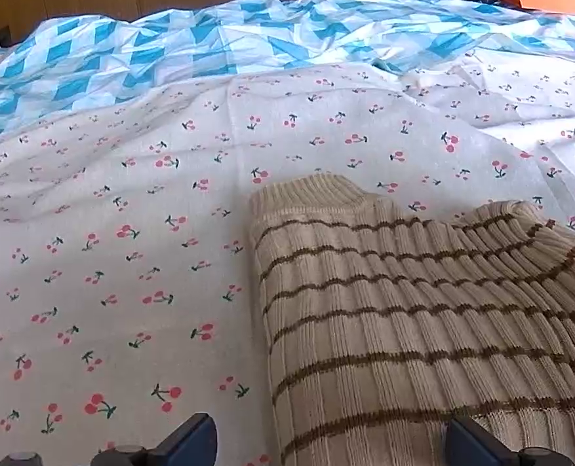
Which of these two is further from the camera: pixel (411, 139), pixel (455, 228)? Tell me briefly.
Of pixel (411, 139) and pixel (455, 228), the one farther from the camera is pixel (411, 139).
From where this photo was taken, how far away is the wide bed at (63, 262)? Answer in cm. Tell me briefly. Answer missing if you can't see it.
The distance from the camera to the wide bed at (63, 262) is 32.8 centimetres.
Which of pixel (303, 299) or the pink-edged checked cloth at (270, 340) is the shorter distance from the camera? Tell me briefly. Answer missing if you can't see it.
missing
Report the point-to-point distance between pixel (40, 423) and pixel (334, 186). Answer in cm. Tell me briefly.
Taking depth into account, pixel (40, 423) and pixel (334, 186) are 22.5 centimetres apart.
